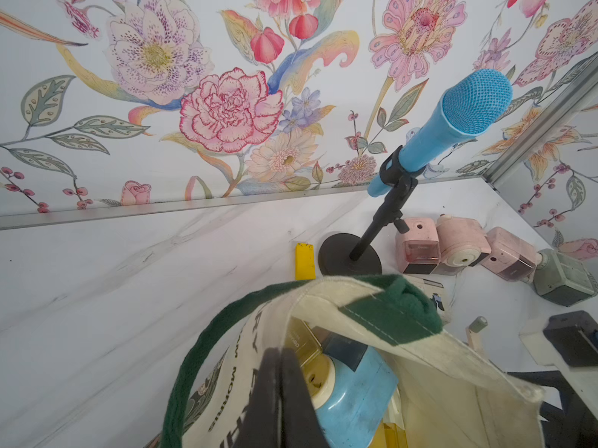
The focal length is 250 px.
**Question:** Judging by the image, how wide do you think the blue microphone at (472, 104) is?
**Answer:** 4 cm.

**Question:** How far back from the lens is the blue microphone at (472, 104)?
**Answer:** 21 cm.

